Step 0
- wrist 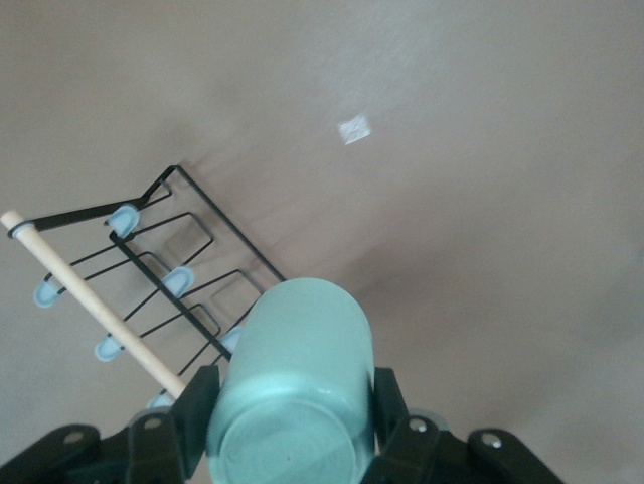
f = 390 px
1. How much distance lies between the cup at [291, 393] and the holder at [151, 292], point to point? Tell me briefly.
Roughly 44.3cm in a straight line.
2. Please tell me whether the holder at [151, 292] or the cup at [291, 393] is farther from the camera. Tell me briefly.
The holder is the farther one.
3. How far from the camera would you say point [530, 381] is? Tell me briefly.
I'd estimate 45.4cm.
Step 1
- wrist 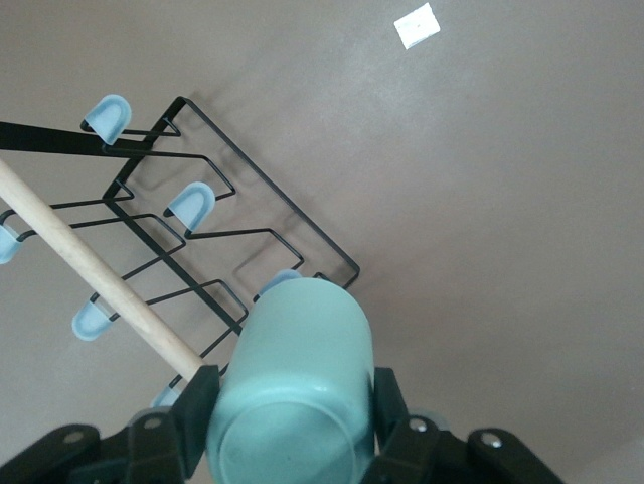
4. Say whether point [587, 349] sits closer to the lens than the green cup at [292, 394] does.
No.
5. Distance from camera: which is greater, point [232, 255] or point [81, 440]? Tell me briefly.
Point [232, 255] sits farther back.
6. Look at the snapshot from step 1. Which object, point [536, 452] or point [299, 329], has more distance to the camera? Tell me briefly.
Point [536, 452] is further away.
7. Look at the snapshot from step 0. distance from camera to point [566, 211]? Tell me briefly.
It's about 40.4cm away.
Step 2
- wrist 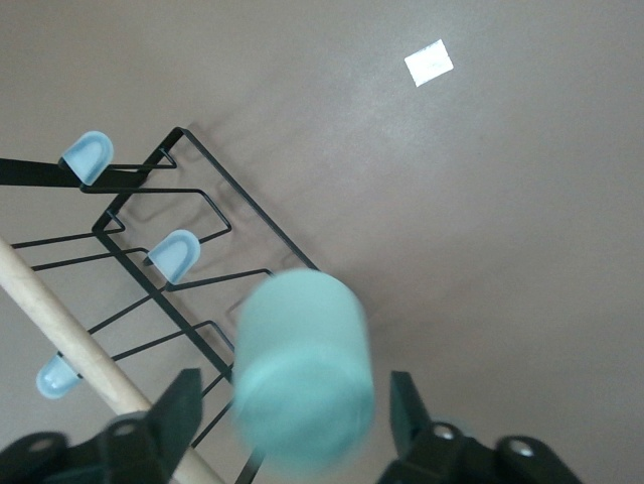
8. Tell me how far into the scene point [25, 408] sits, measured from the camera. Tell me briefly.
Somewhere near 41.2cm.
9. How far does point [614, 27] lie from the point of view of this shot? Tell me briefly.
I'd say 27.3cm.
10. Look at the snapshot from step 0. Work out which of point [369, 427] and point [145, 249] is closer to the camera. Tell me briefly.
Should be point [369, 427].
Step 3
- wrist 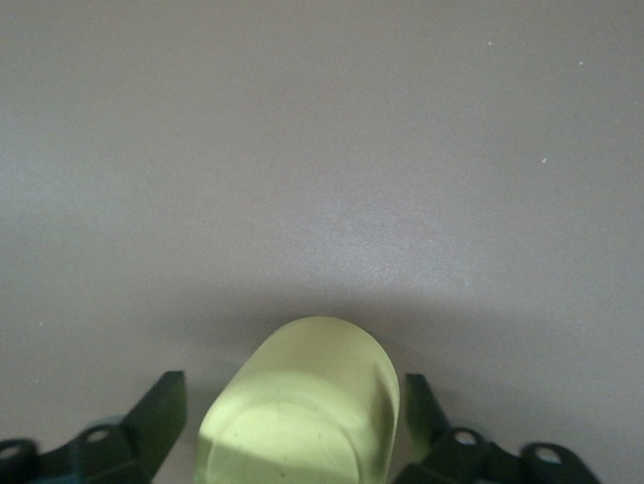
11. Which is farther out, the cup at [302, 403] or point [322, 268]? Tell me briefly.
Point [322, 268], I'd say.
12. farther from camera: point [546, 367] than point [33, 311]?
No.
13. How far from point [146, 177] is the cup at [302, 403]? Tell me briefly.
Roughly 16.0cm.
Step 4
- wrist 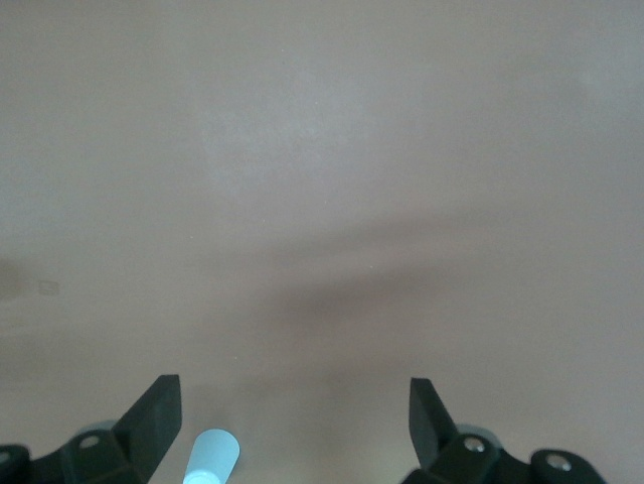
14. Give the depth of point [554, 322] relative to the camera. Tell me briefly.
About 60.1cm from the camera.
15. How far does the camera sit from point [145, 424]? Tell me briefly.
It's 12.3cm away.
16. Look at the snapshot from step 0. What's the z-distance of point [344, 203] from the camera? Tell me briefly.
Looks like 43.6cm.
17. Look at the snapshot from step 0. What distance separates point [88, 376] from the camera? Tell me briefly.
Depth: 55.1cm.
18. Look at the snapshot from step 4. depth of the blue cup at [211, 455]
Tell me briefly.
That's 57.8cm.
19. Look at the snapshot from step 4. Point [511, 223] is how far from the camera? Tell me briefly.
The depth is 57.4cm.
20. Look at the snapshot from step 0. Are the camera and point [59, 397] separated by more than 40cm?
Yes.
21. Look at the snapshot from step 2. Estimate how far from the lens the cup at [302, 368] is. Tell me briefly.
Roughly 15.4cm.
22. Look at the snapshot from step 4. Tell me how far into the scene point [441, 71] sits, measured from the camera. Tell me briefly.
53.6cm, roughly.
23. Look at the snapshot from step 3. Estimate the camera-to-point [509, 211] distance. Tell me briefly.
Maybe 18.7cm.
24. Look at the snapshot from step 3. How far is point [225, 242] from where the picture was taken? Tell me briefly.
That's 20.2cm.
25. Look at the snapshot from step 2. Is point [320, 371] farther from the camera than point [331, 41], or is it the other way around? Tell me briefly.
I'd go with point [331, 41].
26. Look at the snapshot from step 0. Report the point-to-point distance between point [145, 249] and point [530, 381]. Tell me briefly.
roughly 49.4cm
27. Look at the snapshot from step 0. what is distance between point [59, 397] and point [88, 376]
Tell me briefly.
Approximately 6.7cm.
